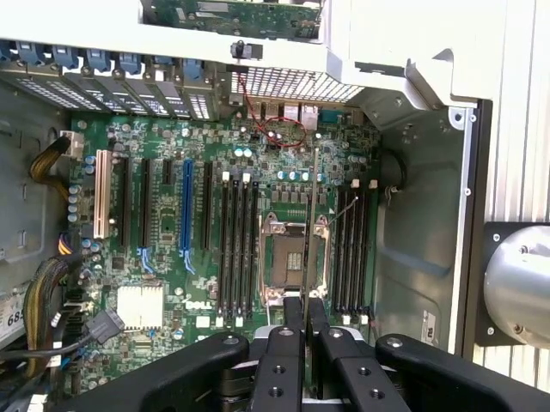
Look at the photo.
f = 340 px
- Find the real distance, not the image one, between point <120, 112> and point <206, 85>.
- Between point <120, 112> and point <206, 85>, the distance is 136mm.
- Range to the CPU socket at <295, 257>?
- The CPU socket at <295, 257> sits 365mm from the camera.
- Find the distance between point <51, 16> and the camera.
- The distance between the lens and point <51, 16> is 189mm.
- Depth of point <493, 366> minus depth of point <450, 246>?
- The extra depth of point <493, 366> over point <450, 246> is 181mm.
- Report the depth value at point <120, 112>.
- The picture puts point <120, 112> at a depth of 330mm.
